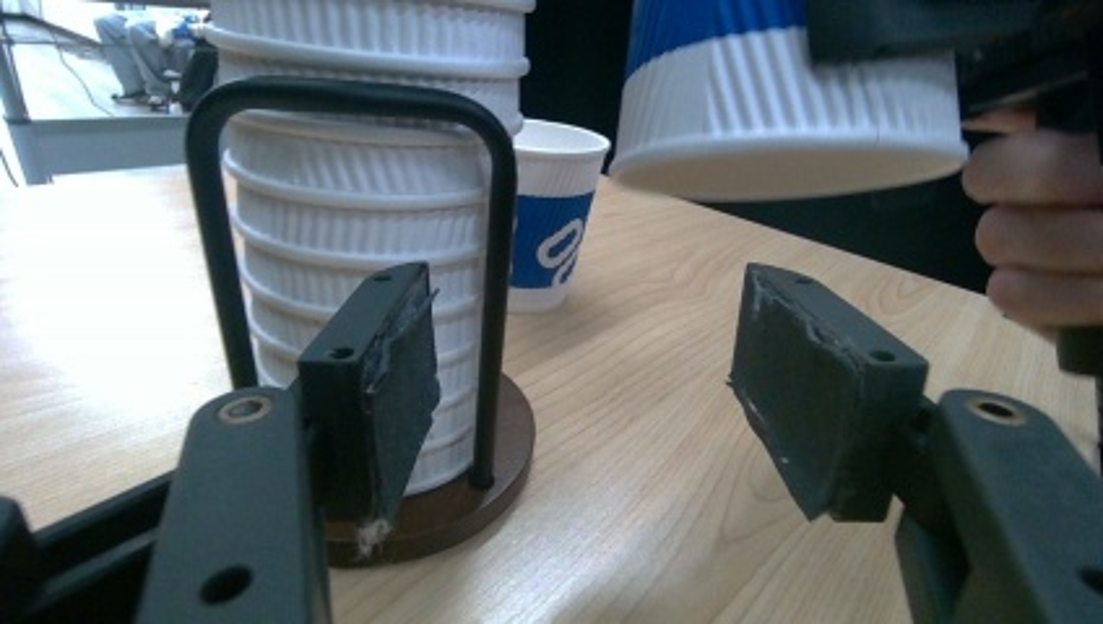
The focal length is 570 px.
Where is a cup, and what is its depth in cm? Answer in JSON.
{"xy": [550, 175], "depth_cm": 26.7}
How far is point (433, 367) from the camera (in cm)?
11.6
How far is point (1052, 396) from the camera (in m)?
0.29
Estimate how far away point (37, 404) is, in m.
0.21
